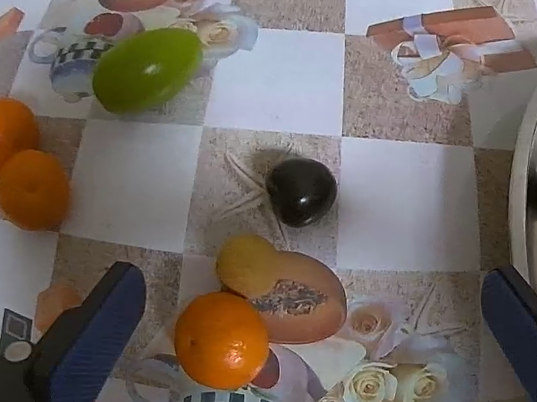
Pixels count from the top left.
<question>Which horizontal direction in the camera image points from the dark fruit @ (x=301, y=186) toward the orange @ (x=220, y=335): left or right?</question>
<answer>left</answer>
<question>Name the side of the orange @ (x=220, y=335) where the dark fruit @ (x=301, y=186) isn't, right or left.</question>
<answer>left</answer>
